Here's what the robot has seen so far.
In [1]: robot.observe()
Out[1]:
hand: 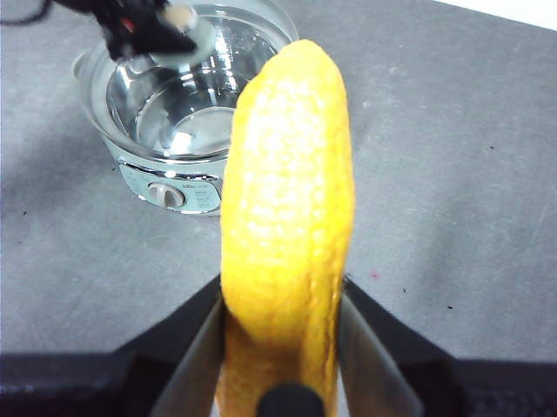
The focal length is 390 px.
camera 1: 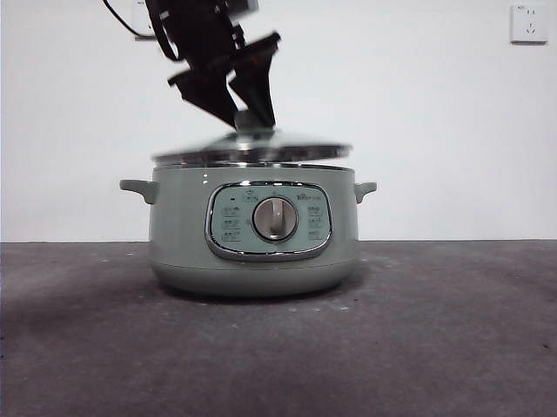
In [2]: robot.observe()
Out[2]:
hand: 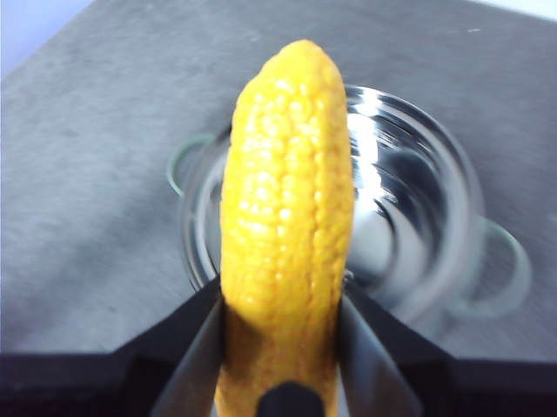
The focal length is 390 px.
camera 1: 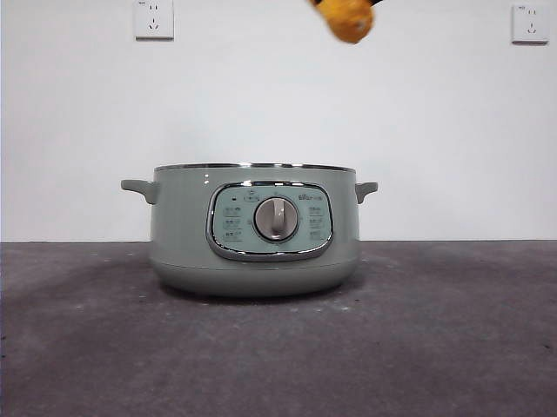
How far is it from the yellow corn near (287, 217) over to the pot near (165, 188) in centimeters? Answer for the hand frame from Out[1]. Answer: 34.0 cm
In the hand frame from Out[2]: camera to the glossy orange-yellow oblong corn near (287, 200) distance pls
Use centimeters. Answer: 9.5 cm
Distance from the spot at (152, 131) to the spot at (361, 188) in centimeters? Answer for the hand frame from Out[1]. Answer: 28.6 cm
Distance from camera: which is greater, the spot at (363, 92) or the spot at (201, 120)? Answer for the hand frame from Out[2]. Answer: the spot at (201, 120)
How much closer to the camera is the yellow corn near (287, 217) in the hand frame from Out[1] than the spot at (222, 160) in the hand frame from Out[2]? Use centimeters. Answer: 27.0 cm
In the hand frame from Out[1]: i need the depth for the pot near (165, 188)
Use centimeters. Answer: 41.0 cm
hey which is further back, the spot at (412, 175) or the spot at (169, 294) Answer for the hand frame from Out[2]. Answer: the spot at (169, 294)
